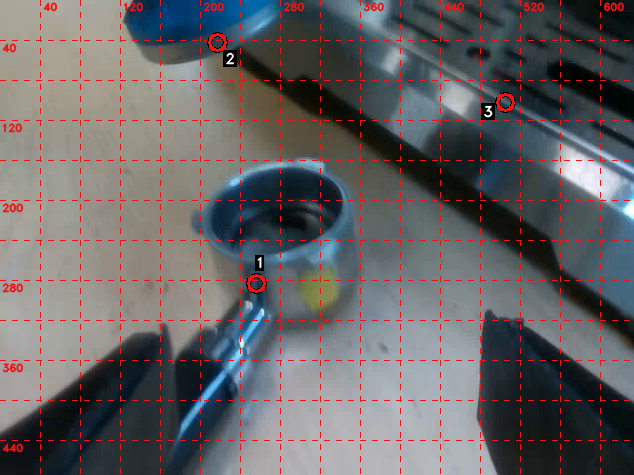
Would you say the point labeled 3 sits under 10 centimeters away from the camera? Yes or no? no
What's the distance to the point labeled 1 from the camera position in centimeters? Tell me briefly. The point labeled 1 sits about 21.1 centimeters away.
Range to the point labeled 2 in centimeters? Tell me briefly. Somewhere near 16.9 centimeters.
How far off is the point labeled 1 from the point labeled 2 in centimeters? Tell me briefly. About 8.2 centimeters, straight-line.
